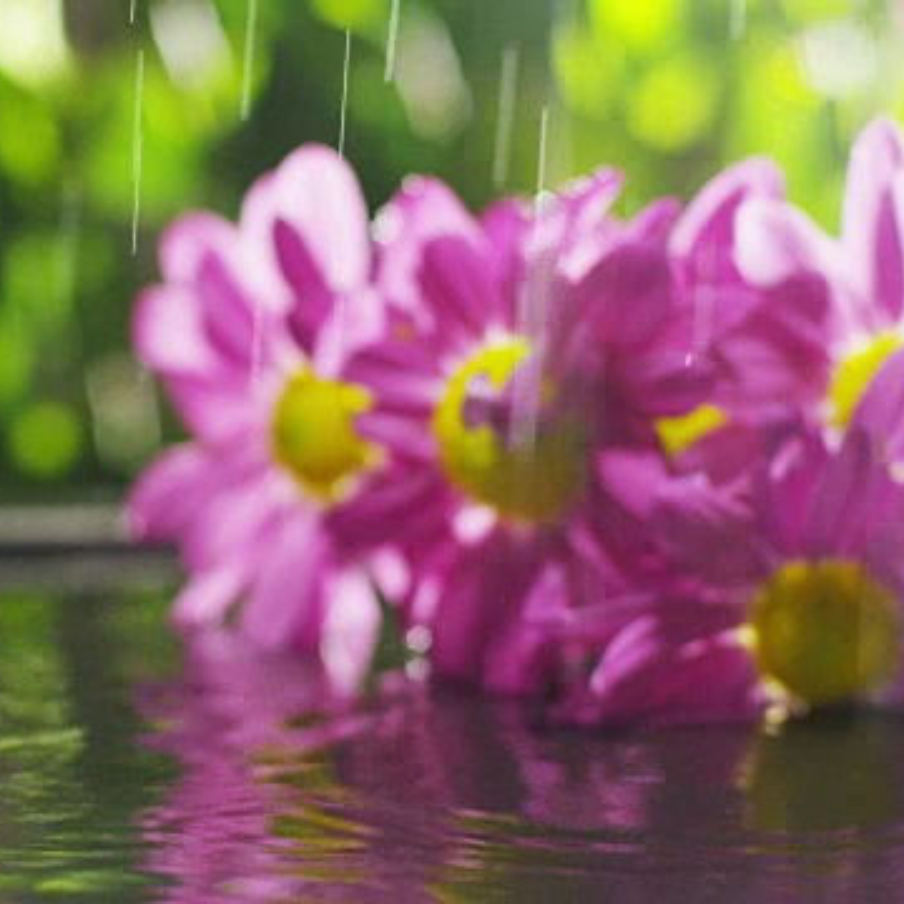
**between point <523, 111> and point <357, 641> which is further from camera**
I think point <523, 111>.

**What is the distance between point <523, 111> and the pink flower petal at <671, 674>, measured point to point?**
roughly 268 mm

**In this image, is the pink flower at <267, 418> over 1100 mm away from the camera?**
Nope

**Which is closer to where the photo was taken from, point <79, 465> or the pink flower petal at <671, 674>?**
The pink flower petal at <671, 674> is nearer.

**How far is point <699, 721> from me, looking through this camera?**
It's roughly 559 mm from the lens.

